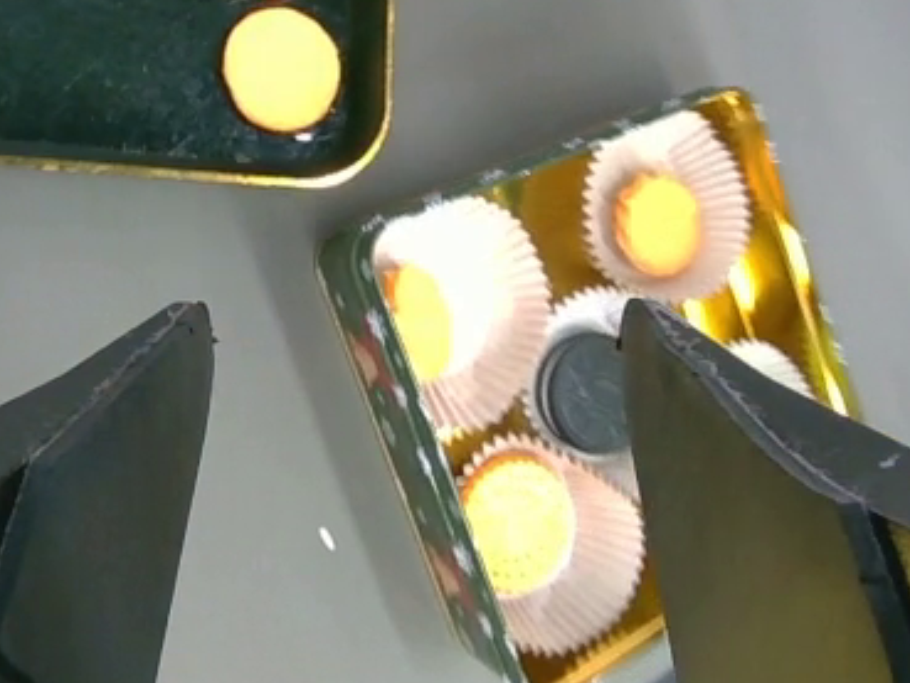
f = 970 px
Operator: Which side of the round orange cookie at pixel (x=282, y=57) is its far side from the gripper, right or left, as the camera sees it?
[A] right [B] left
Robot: B
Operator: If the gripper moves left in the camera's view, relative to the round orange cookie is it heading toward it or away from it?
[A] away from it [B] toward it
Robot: B
